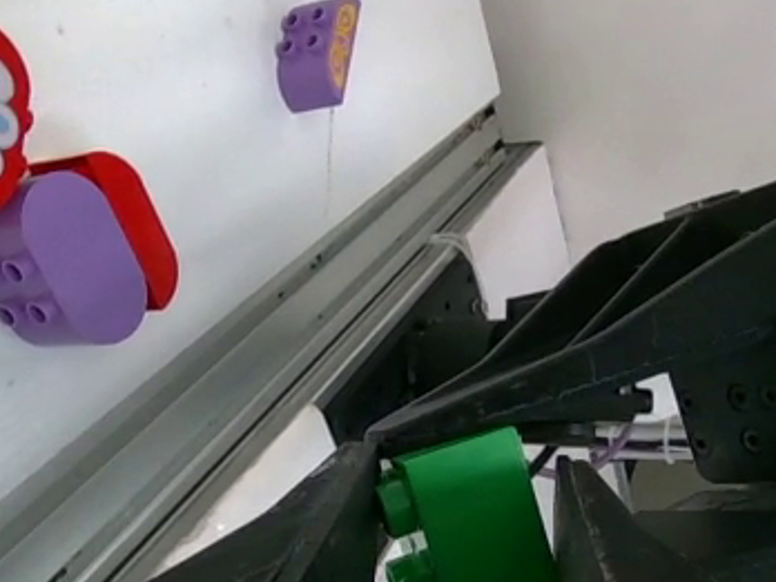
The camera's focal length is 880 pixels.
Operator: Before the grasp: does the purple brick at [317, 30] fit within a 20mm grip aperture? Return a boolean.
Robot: false
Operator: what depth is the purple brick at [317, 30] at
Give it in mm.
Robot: 444mm
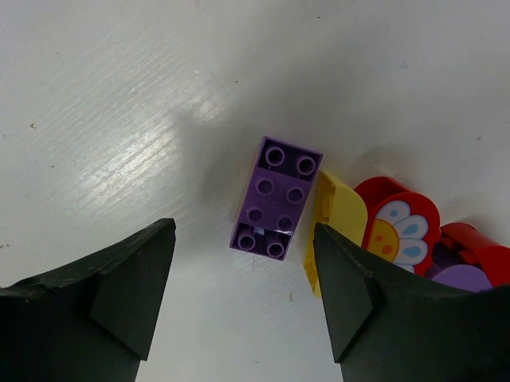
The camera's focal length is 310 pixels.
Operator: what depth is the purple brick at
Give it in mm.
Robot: 160mm
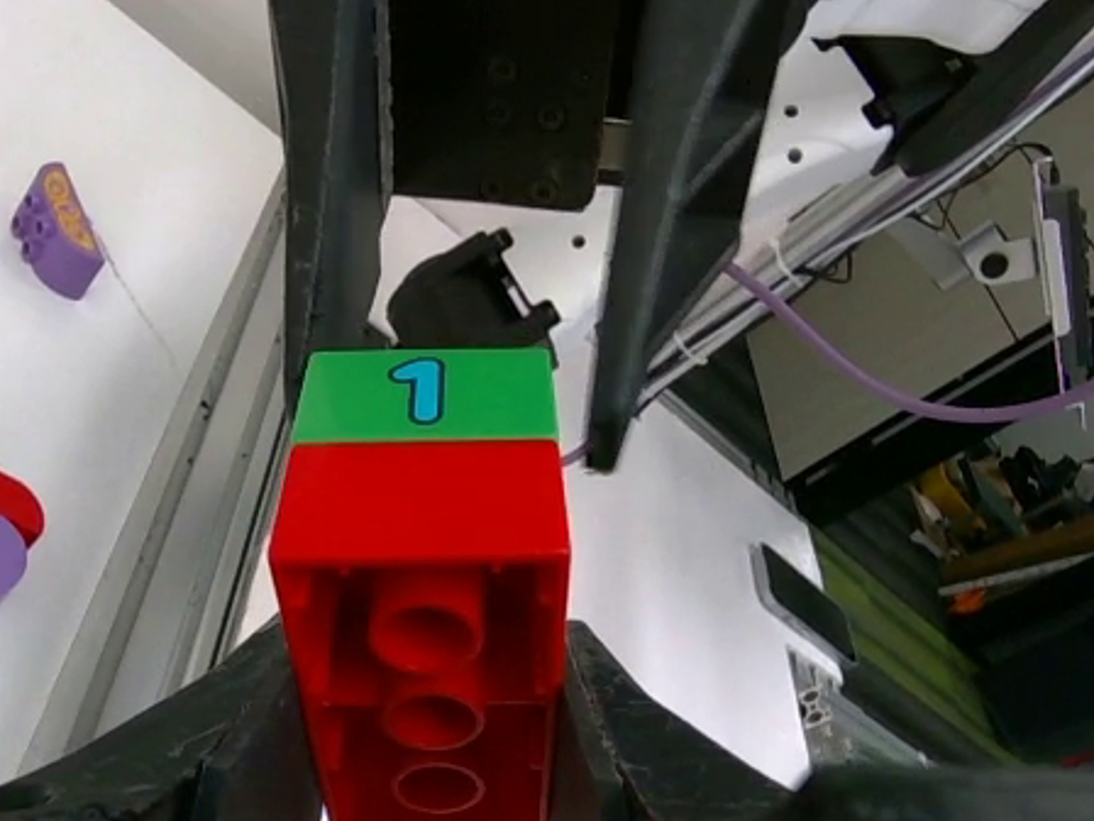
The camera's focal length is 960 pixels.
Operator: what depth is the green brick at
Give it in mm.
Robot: 118mm
